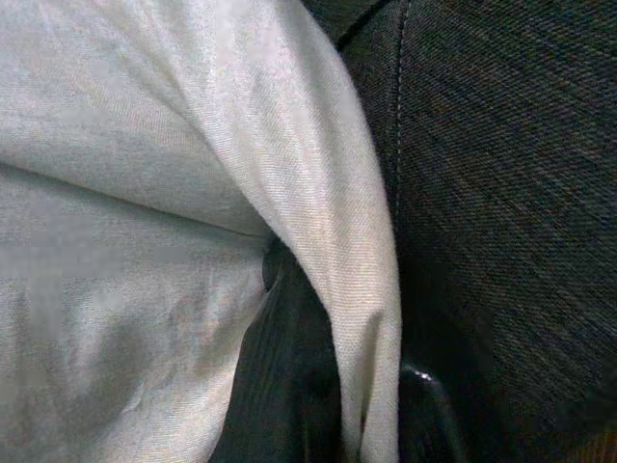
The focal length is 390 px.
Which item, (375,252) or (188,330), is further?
(188,330)

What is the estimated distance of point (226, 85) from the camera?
2.80 inches

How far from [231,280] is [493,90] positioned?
0.062 metres

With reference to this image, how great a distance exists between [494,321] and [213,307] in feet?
0.183

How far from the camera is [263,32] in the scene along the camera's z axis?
0.225 feet

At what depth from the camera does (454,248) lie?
78 mm

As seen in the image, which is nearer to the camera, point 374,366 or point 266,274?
point 374,366

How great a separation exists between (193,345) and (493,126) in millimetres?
70

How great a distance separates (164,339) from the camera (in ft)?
0.262

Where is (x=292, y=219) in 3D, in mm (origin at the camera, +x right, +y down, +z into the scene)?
(-3, -1, 65)

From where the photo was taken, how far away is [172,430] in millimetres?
75

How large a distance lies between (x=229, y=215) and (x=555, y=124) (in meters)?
0.061

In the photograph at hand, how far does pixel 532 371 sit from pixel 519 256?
0.067 ft

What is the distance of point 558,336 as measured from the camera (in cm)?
6.6

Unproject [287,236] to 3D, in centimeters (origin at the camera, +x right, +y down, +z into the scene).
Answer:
(-0.4, 0.2, 6.6)

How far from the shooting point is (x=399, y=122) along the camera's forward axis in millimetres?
76

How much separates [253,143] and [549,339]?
0.061 metres

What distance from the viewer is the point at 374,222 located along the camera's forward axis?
0.061 metres

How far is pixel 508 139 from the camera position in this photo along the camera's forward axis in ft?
0.212

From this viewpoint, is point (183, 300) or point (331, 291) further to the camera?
point (183, 300)

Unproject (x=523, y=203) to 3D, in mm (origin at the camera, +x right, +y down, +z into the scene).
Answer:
(35, -4, 64)
